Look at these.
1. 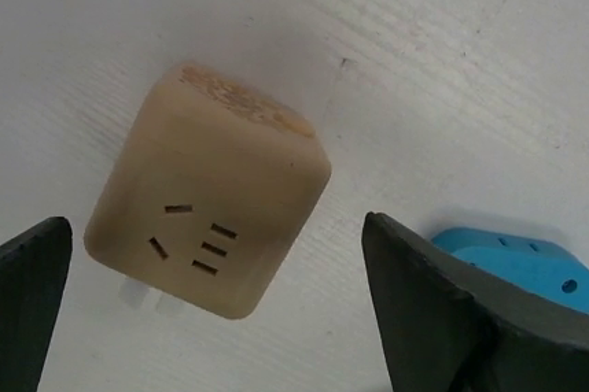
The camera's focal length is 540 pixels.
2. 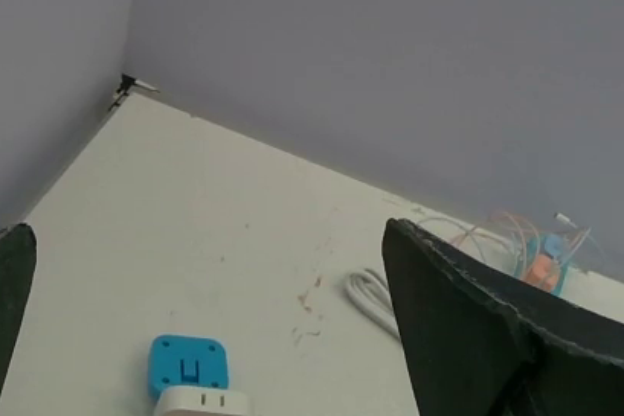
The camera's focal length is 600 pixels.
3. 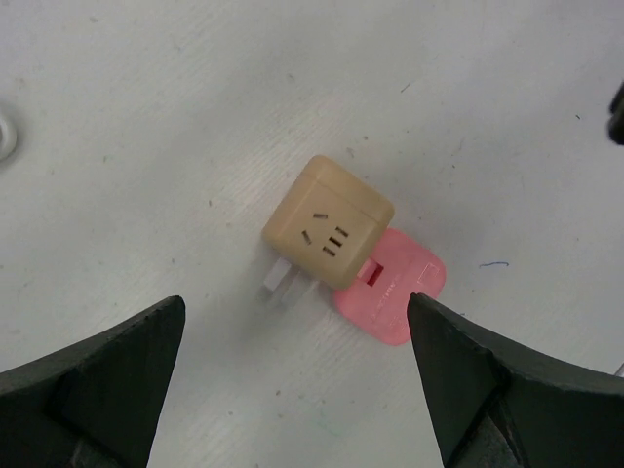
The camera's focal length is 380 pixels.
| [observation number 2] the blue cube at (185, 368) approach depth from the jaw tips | 0.098 meters |
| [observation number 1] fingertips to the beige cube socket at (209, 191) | 0.009 meters |
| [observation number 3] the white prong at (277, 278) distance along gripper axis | 0.069 meters |
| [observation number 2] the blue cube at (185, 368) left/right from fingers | left: 0.038 meters |
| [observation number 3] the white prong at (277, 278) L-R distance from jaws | left: 0.018 meters |
